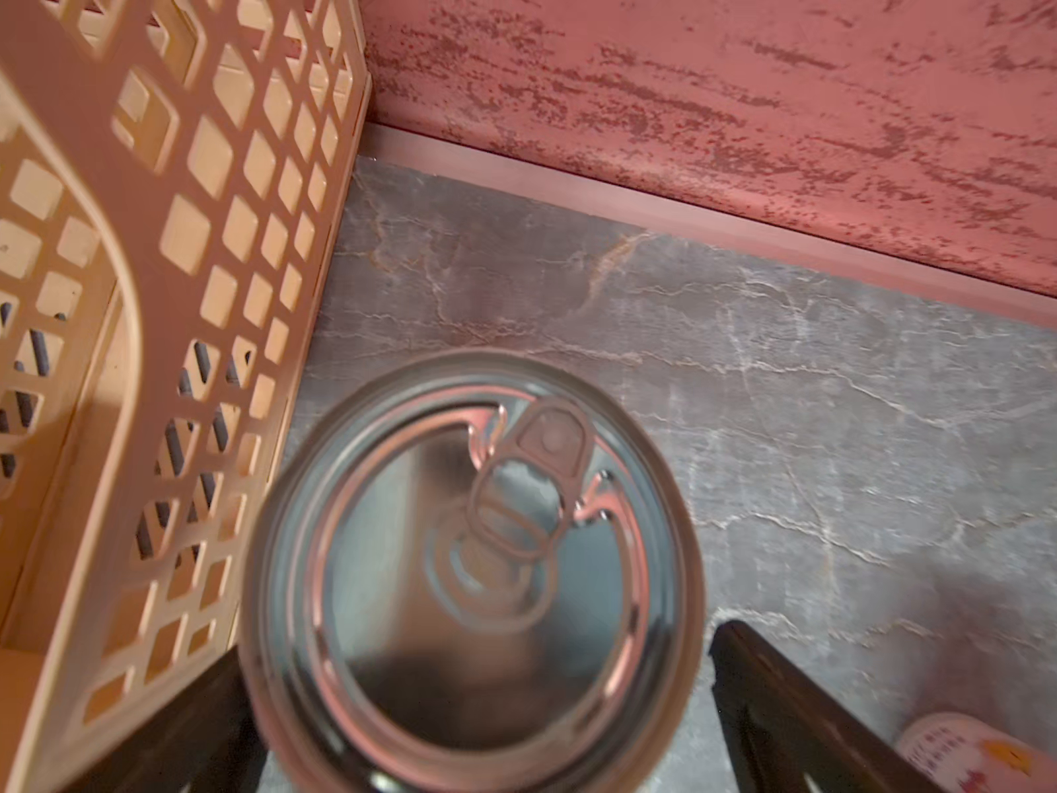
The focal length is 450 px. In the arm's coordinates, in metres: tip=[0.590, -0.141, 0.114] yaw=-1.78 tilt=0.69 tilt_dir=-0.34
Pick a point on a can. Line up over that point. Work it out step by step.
Can: at (473, 612)
Spot straight below the gripper: (497, 645)
Gap right in the image: about -0.006 m
Gap up in the image: about 0.009 m
Image right, in the arm's axes = (cos(yaw), sin(yaw)) = (cos(-1.78), sin(-1.78)) = (-0.208, -0.978)
Image up, in the arm's axes = (-sin(yaw), cos(yaw)) = (0.978, -0.208)
Move = gap right * image right + gap up * image up = -0.006 * (-0.208, -0.978) + 0.009 * (0.978, -0.208) = (0.010, 0.004) m
Target = tip + move = (0.590, -0.141) + (0.010, 0.004) = (0.600, -0.137) m
Distance to move = sqrt(0.010^2 + 0.004^2) = 0.011 m
Lined up before moving (within 0.02 m)? 0.011 < 0.02, so yes
